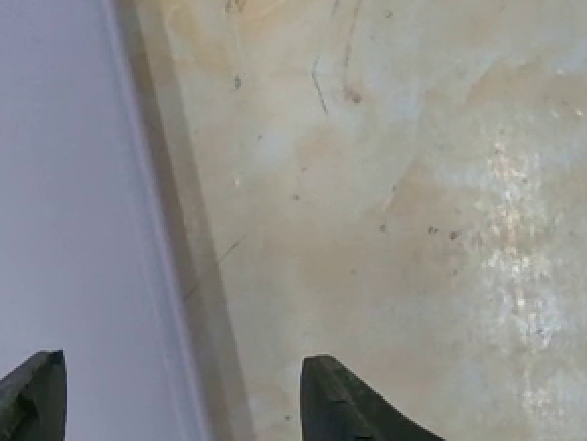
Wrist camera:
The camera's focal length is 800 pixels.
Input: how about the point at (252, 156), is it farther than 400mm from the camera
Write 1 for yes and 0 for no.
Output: 0
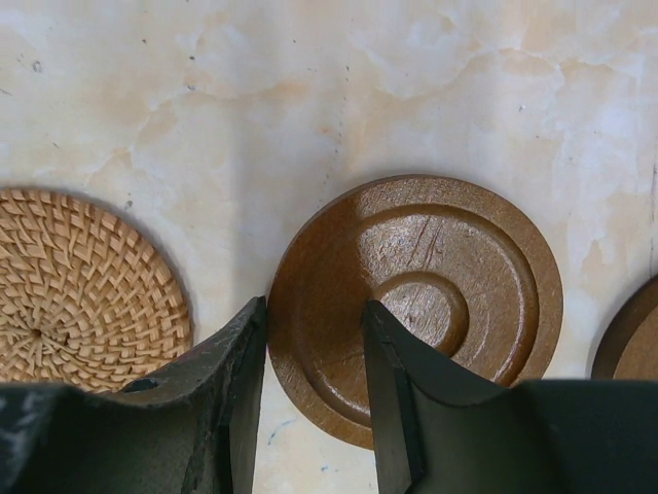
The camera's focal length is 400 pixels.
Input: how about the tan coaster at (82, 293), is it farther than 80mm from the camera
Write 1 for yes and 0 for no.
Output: 1
